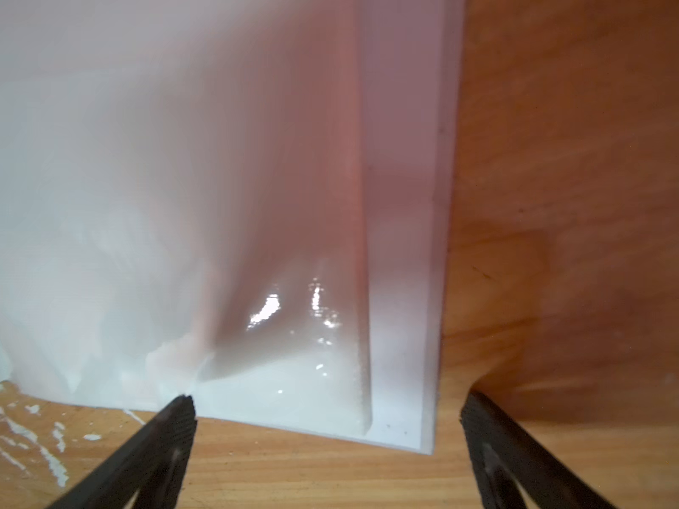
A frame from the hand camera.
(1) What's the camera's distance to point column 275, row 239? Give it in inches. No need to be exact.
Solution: 4
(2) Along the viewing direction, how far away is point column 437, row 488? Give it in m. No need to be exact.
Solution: 0.12
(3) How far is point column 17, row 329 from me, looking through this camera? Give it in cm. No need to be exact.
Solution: 13
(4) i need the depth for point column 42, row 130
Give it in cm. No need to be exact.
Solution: 9
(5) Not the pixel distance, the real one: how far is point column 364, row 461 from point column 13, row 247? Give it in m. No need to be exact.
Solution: 0.16
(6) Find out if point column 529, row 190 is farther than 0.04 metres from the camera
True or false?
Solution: true
